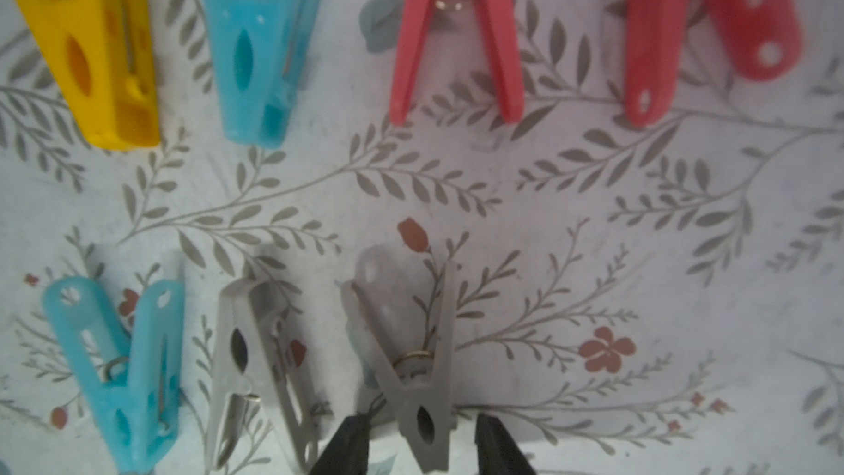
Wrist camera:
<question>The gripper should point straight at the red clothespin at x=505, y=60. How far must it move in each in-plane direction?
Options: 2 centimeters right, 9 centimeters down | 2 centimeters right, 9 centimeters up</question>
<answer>2 centimeters right, 9 centimeters up</answer>
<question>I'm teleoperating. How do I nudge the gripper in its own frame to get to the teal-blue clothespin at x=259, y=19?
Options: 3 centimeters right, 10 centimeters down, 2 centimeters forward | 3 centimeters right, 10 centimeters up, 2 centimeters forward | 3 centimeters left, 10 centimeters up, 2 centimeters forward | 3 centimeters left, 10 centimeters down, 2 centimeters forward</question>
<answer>3 centimeters left, 10 centimeters up, 2 centimeters forward</answer>
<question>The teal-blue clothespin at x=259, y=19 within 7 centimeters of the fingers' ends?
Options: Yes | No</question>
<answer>No</answer>
